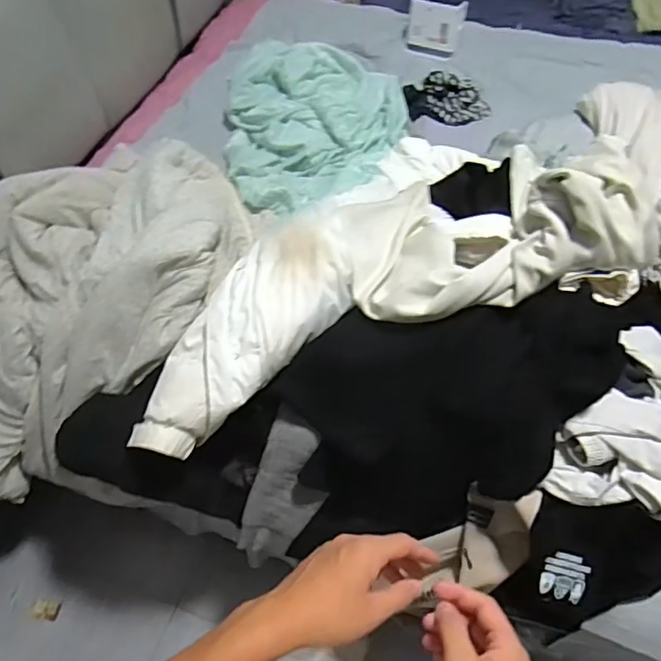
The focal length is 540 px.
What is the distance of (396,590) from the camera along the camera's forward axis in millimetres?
467

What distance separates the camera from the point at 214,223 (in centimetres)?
116.8

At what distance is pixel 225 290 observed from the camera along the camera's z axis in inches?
39.15

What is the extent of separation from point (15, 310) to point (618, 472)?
1166 millimetres

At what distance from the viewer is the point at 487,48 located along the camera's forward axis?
6.182ft

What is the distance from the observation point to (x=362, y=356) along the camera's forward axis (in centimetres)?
97.1

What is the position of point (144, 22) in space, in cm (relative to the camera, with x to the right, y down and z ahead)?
(-61.0, -100.9, 178.5)

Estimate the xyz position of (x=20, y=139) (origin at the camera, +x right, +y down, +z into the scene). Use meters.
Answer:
(-0.844, -0.520, 1.486)

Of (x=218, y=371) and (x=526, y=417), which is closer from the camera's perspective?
(x=526, y=417)

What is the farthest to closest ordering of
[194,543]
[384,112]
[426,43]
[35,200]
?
[426,43] → [384,112] → [194,543] → [35,200]

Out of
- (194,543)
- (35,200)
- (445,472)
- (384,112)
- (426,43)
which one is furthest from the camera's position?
(426,43)

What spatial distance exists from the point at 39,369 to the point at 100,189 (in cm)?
41.3

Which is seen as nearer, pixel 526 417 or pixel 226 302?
pixel 526 417

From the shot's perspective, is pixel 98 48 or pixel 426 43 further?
pixel 426 43

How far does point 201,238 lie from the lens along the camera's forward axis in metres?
1.13

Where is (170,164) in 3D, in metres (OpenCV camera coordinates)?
(-0.367, -0.378, 1.245)

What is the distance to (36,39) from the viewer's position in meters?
1.47

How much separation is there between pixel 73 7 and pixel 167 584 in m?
1.62

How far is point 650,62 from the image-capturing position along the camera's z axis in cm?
193.9

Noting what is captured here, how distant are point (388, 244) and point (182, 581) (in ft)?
3.41

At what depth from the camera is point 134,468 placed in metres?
1.03

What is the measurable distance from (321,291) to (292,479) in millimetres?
344

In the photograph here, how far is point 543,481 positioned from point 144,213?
3.018 ft
